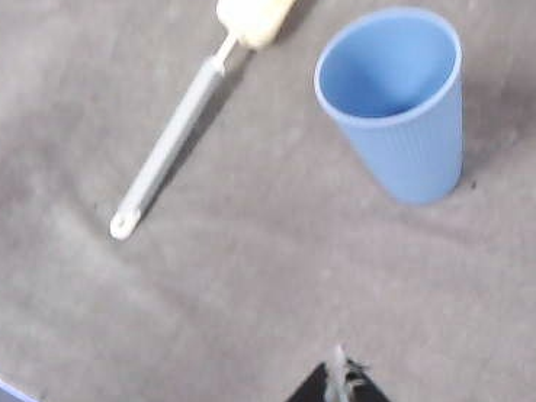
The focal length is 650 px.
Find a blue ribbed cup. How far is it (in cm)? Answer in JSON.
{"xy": [390, 73], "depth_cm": 41.0}
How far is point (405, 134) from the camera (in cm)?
35.6
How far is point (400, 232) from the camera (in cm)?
44.0
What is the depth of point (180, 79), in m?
0.572
